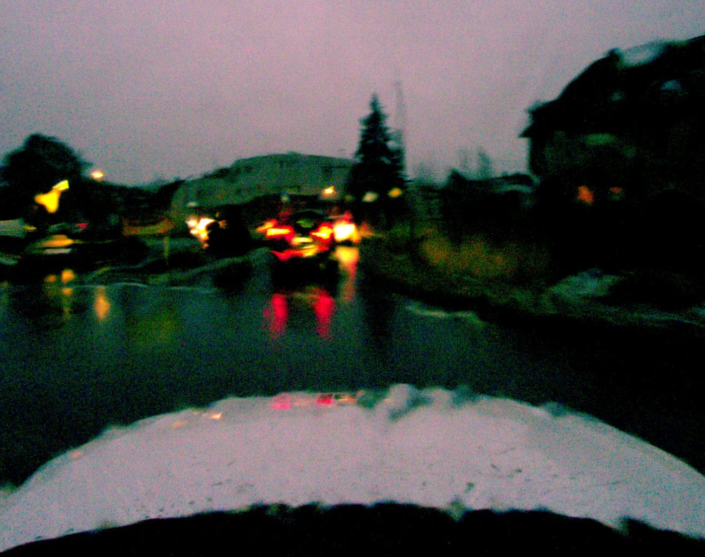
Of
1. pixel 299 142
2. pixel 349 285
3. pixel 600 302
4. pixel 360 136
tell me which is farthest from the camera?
pixel 360 136

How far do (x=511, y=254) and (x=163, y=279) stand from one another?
8454 mm

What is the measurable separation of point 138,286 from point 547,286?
877cm

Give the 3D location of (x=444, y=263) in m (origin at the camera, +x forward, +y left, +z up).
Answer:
(11.31, -2.11, 0.37)

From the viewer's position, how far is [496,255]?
9741 millimetres

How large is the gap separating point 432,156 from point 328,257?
54.8ft

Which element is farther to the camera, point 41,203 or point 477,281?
point 41,203

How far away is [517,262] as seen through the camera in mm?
9278

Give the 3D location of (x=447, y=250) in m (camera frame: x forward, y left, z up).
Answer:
(12.27, -2.38, 0.73)

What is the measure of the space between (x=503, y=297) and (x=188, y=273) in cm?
915

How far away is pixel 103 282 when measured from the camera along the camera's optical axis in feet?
41.6

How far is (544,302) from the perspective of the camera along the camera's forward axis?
7.13 m

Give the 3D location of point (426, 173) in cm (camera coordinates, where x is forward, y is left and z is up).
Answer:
(2755, -427, 594)

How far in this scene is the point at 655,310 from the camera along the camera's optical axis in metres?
6.42

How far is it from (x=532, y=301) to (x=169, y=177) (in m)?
43.2

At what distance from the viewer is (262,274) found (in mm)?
13275

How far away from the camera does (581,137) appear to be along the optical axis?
8340mm

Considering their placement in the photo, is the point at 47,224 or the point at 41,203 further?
the point at 41,203

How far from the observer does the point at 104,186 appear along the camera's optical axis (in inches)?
505

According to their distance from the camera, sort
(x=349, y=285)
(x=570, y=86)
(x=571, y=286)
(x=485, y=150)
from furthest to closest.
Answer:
(x=349, y=285) > (x=485, y=150) > (x=570, y=86) > (x=571, y=286)

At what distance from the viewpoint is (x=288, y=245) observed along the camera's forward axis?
1334 centimetres

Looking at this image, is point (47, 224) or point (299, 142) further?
point (47, 224)

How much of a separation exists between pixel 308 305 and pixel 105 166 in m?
6.58
